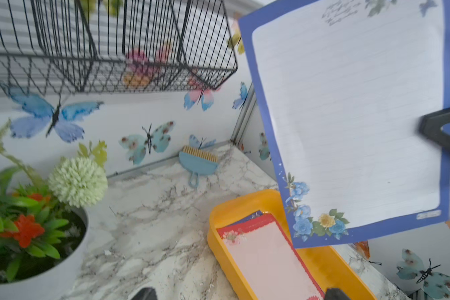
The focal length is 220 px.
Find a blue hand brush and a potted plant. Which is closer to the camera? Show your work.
Blue hand brush: pixel (199, 161), depth ≈ 65.0 cm
Potted plant: pixel (13, 235), depth ≈ 22.0 cm
Comparison: 22.0 < 65.0
Answer: potted plant
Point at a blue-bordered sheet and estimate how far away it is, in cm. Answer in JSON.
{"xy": [352, 45], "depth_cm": 19.3}
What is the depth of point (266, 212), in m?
0.60
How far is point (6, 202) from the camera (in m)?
0.23
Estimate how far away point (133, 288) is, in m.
0.37
